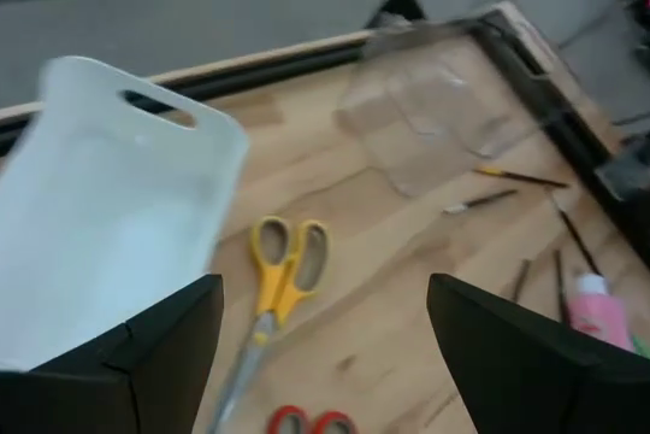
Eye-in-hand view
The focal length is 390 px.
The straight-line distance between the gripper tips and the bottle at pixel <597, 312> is 0.444 m.
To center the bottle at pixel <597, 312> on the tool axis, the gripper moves 0.315 m to the right and 0.177 m down.
